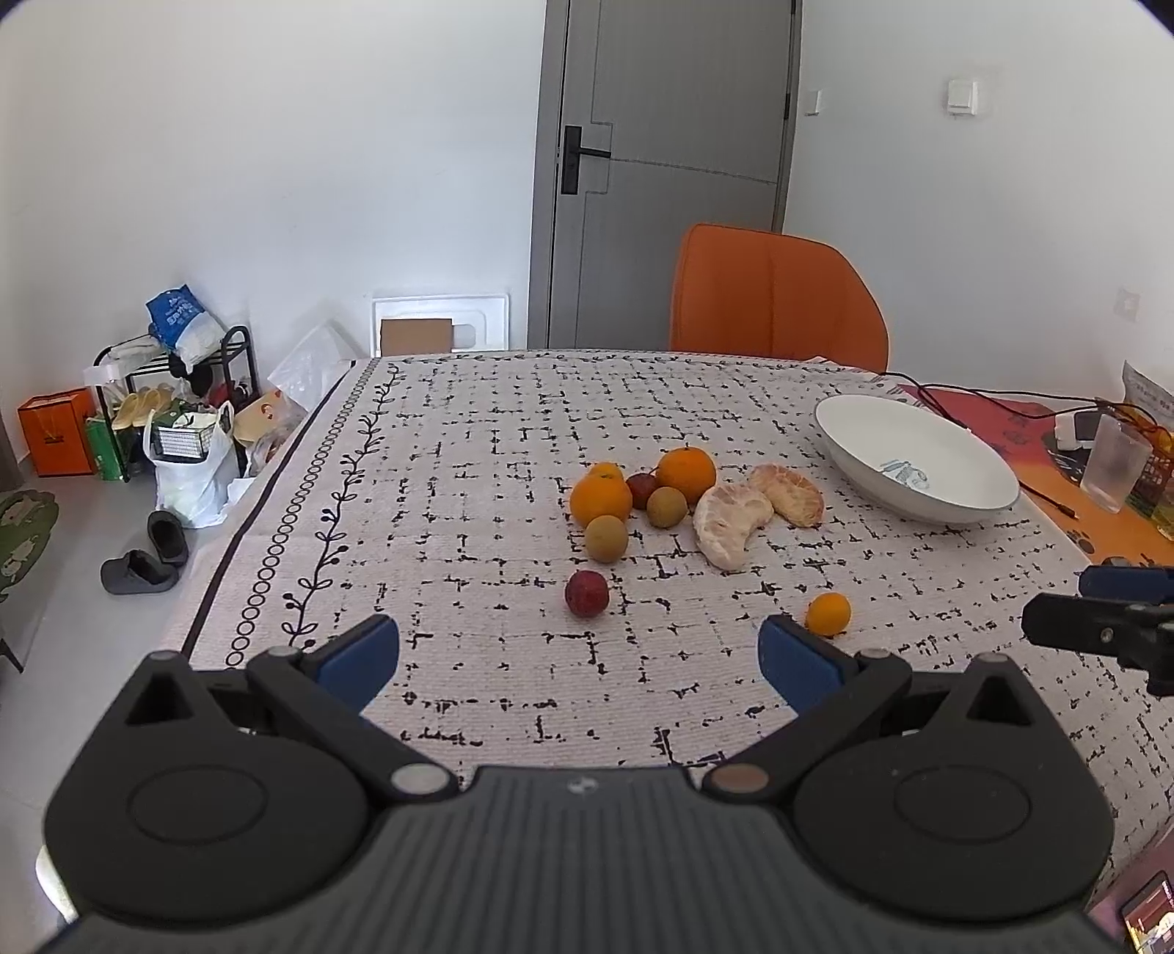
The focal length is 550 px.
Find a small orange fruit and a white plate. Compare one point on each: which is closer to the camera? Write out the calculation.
Small orange fruit: at (687, 468), depth ≈ 36.8 cm
White plate: at (915, 461), depth ≈ 45.5 cm
Compare the depths: 36.8 < 45.5
Closer: small orange fruit
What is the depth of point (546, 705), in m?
0.232
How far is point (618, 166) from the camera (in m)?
1.562
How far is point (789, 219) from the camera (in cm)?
168.0
